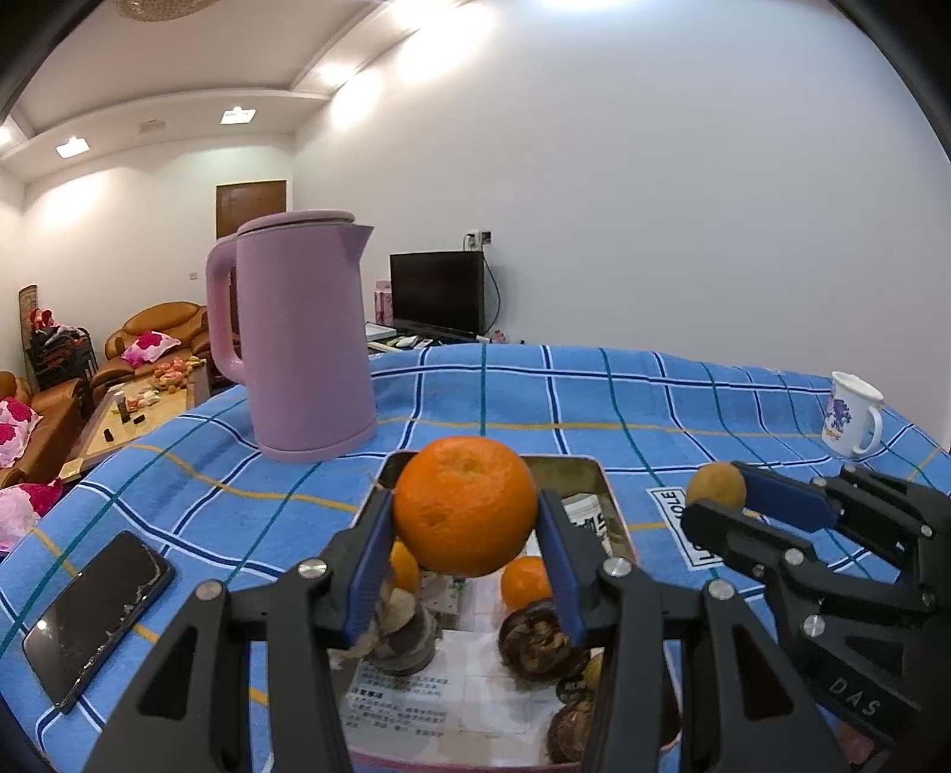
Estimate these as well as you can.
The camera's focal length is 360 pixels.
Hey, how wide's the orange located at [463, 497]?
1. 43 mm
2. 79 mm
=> 1.
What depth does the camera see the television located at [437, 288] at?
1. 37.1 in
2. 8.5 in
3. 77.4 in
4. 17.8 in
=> 3.
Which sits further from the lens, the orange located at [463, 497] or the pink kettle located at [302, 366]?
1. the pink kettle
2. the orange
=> 1.
